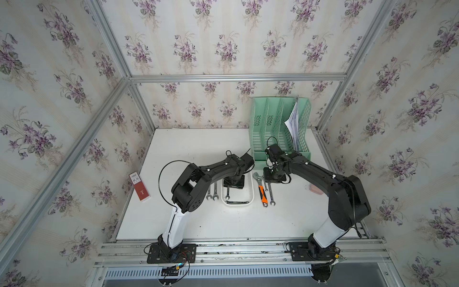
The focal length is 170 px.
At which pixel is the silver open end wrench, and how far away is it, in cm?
(272, 201), 89.4 cm
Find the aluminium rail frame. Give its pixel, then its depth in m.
(214, 257), 0.741 m
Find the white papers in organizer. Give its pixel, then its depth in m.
(292, 122), 0.883 m
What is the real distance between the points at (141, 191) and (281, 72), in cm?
99.9
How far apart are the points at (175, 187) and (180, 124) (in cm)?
76.3
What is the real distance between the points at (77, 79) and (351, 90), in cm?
129.3
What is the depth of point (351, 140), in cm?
98.5
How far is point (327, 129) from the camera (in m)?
1.199
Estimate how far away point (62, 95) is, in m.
0.603
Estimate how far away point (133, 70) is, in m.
0.938
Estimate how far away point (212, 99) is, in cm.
110.3
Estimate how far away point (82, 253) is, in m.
0.675
